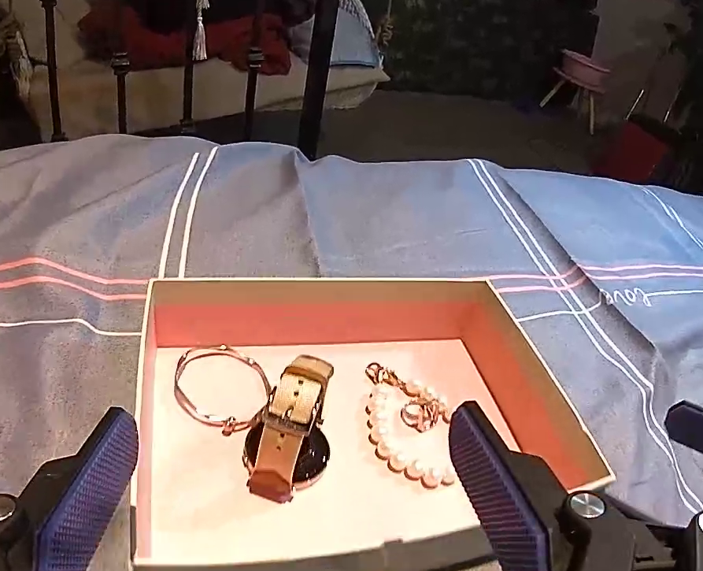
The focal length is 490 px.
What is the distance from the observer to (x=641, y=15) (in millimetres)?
2360

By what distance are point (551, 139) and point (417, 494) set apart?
2.485m

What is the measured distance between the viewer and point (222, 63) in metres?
1.173

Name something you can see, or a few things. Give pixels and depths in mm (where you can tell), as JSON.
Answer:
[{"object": "watch", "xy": [289, 435], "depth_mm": 179}, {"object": "rose-gold bangle", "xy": [183, 384]}, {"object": "pearl bracelet", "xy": [399, 451]}, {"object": "open cream box", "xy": [379, 561], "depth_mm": 156}]

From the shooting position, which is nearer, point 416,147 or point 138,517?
point 138,517

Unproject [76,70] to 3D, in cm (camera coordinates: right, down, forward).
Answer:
(-72.1, -58.2, 105.2)

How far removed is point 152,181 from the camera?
0.355 metres

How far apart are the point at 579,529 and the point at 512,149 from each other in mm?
2199

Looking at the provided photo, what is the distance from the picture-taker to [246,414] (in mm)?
236

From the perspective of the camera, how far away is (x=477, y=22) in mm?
2311

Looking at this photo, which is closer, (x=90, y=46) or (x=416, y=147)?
(x=90, y=46)

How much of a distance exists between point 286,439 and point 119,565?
0.088 m

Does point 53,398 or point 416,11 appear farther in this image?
point 416,11

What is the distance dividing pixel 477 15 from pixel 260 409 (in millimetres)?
2663

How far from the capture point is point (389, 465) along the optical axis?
22.8 centimetres

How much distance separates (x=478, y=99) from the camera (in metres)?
2.600

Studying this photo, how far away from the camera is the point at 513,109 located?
2591 mm

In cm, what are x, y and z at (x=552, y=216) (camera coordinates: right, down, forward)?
(20.8, -7.0, 46.6)
